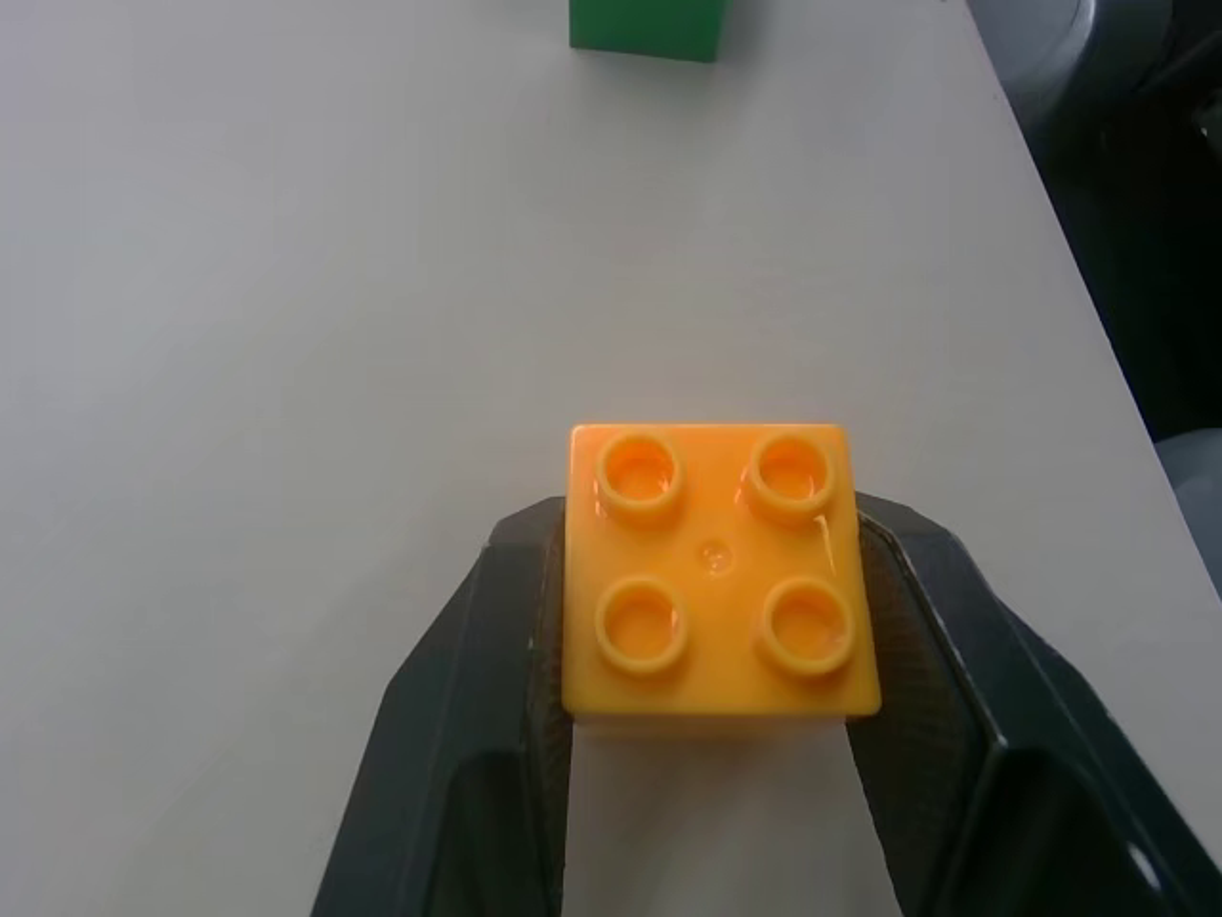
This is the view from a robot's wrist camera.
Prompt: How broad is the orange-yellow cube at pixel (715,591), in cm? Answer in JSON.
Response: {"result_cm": 3.2}

